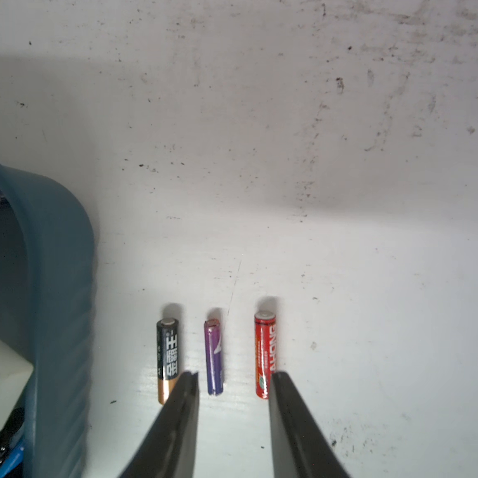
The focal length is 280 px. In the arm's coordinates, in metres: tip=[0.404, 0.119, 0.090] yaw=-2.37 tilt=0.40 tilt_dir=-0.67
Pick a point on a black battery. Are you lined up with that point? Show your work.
Black battery: pixel (167, 355)
Where the gripper would land: (236, 304)
Gap right in the image ~ -0.041 m
Gap up in the image ~ -0.027 m
Image right, in the arm's axes = (cos(yaw), sin(yaw)) = (cos(-2.37), sin(-2.37)) = (-0.717, -0.697)
Image up, in the arm's axes = (-sin(yaw), cos(yaw)) = (0.697, -0.717)
Move = gap right * image right + gap up * image up = -0.041 * (-0.717, -0.697) + (-0.027) * (0.697, -0.717) = (0.011, 0.048) m
New position = tip + move = (0.404, 0.119) + (0.011, 0.048) = (0.415, 0.167) m
Distance to move = sqrt(0.011**2 + 0.048**2) = 0.049 m
Lined up (within 0.02 m)? 0.049 >= 0.02, so no
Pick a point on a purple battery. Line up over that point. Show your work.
Purple battery: pixel (213, 355)
Where the gripper would land: (236, 304)
Gap right in the image ~ -0.014 m
Gap up in the image ~ -0.028 m
Image right, in the arm's axes = (cos(yaw), sin(yaw)) = (cos(-2.37), sin(-2.37)) = (-0.717, -0.697)
Image up, in the arm's axes = (-sin(yaw), cos(yaw)) = (0.697, -0.717)
Move = gap right * image right + gap up * image up = -0.014 * (-0.717, -0.697) + (-0.028) * (0.697, -0.717) = (-0.009, 0.030) m
New position = tip + move = (0.404, 0.119) + (-0.009, 0.030) = (0.395, 0.149) m
Distance to move = sqrt((-0.009)**2 + 0.030**2) = 0.031 m
Lined up to begin with (within 0.02 m)? 0.031 >= 0.02, so no
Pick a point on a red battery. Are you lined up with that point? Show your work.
Red battery: pixel (264, 351)
Where the gripper would land: (236, 304)
Gap right in the image ~ 0.017 m
Gap up in the image ~ -0.022 m
Image right, in the arm's axes = (cos(yaw), sin(yaw)) = (cos(-2.37), sin(-2.37)) = (-0.717, -0.697)
Image up, in the arm's axes = (-sin(yaw), cos(yaw)) = (0.697, -0.717)
Move = gap right * image right + gap up * image up = 0.017 * (-0.717, -0.697) + (-0.022) * (0.697, -0.717) = (-0.028, 0.004) m
New position = tip + move = (0.404, 0.119) + (-0.028, 0.004) = (0.376, 0.123) m
Distance to move = sqrt((-0.028)**2 + 0.004**2) = 0.028 m
Lined up (within 0.02 m)? 0.028 >= 0.02, so no
